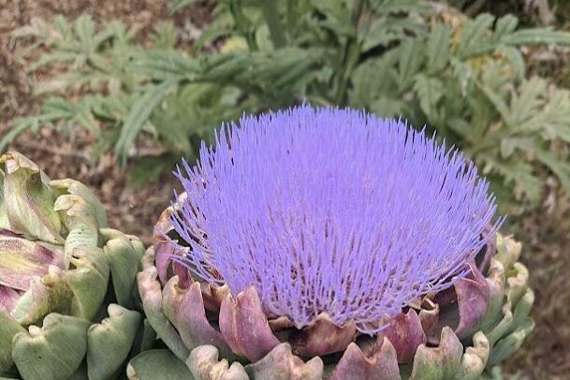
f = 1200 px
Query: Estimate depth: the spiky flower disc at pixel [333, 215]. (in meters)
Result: 0.400 m
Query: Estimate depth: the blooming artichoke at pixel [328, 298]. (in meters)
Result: 0.391 m
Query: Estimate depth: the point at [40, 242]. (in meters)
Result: 0.395 m
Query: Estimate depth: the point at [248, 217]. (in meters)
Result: 0.401 m
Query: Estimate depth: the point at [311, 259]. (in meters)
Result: 0.397 m
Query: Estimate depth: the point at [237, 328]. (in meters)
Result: 0.374 m
